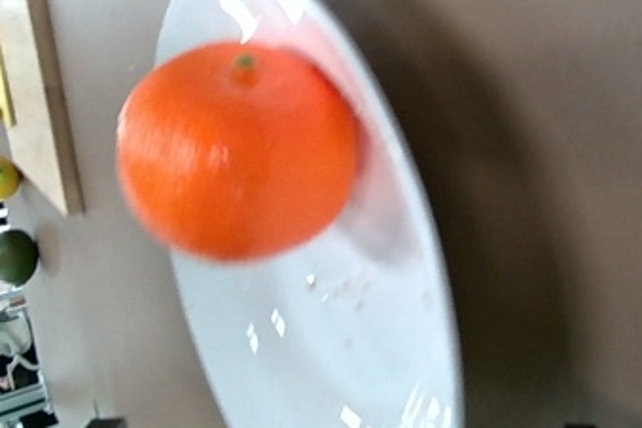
closest to cam between the orange seen at column 235, row 137 and the plate seen at column 324, row 339? Answer in JSON.
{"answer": "orange"}
